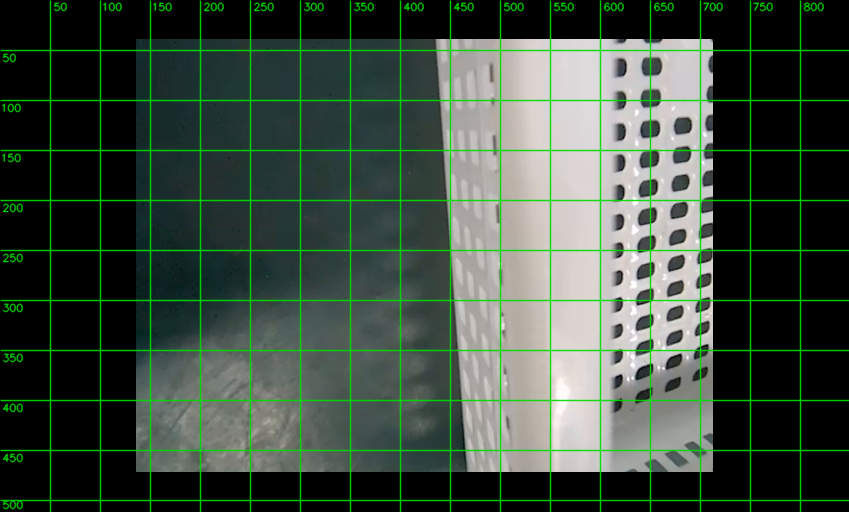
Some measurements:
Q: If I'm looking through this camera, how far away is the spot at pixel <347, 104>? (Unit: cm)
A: Roughly 15.0 centimeters
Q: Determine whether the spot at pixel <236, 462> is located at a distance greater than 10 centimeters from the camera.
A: Yes
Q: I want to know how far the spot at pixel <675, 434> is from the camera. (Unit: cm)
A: Roughly 21.0 centimeters
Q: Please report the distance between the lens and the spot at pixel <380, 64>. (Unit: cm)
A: Roughly 15.2 centimeters
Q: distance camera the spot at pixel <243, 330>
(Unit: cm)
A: Roughly 14.8 centimeters
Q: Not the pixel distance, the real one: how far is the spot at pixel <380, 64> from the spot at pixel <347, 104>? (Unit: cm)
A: Roughly 1.3 centimeters
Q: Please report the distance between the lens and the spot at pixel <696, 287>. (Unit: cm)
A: Roughly 20.9 centimeters
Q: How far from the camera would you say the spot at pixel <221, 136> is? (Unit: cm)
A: Roughly 14.0 centimeters
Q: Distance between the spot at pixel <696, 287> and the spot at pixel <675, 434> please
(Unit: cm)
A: Roughly 5.6 centimeters
